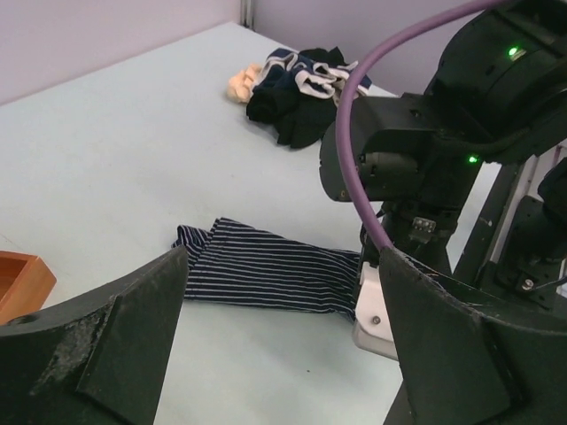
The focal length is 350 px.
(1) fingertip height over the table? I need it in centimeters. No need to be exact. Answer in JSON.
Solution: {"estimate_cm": 23}
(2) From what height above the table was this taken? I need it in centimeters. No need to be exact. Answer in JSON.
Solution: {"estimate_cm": 36}
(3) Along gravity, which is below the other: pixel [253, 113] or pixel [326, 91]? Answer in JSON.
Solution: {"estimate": "pixel [253, 113]"}
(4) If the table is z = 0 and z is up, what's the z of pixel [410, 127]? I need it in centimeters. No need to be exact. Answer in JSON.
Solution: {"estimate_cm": 24}
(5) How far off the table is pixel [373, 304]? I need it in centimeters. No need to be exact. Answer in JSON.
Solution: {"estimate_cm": 15}
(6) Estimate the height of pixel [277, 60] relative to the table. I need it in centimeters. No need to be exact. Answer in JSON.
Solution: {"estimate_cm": 7}
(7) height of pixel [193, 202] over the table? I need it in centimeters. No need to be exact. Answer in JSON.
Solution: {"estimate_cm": 0}
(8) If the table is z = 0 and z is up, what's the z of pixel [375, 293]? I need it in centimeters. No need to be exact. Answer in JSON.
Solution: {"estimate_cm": 15}
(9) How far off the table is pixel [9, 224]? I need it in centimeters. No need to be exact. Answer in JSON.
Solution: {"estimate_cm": 0}
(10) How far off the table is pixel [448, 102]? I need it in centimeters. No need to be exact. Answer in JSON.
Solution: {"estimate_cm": 24}
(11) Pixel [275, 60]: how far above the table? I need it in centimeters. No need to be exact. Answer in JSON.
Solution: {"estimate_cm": 7}
